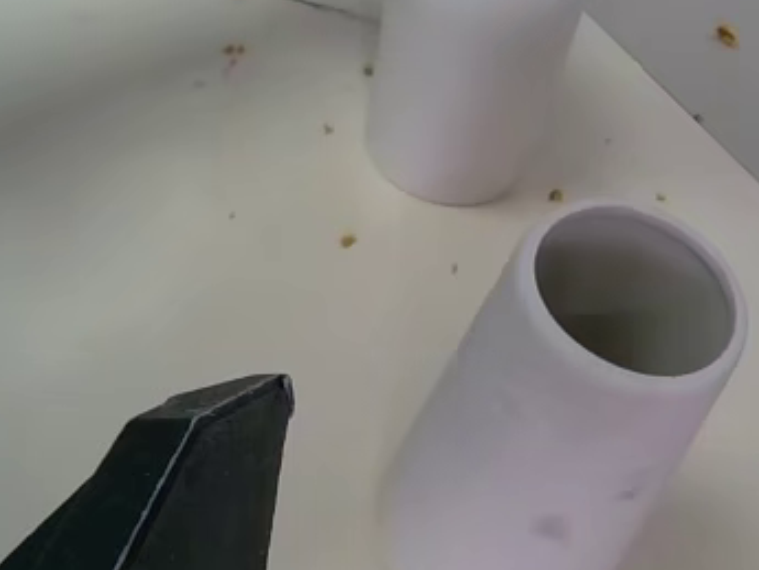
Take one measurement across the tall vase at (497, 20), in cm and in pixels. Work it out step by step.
Actual size ≈ 7.3 cm
Edge pixels: (386, 4), (573, 32)
Size in the image = √((573 − 386)² + (32 − 4)²) = 189 px
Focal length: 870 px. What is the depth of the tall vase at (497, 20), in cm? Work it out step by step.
Distance = focal length × actual size / size in the image = 870 × 7.3 / 189 = 33.6 cm
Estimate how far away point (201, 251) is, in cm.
34.0
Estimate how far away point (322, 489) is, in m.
0.293
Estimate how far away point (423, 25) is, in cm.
32.7
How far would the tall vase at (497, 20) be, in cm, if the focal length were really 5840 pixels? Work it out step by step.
Distance = focal length × actual size / size in the image = 5840 × 7.3 / 189 = 225.6 cm
